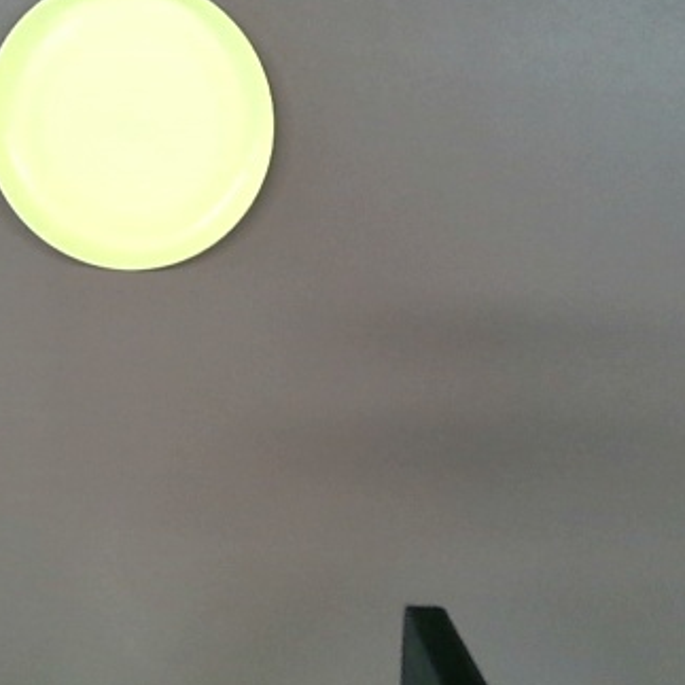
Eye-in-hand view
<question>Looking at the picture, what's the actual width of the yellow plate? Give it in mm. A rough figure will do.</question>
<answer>~187 mm</answer>
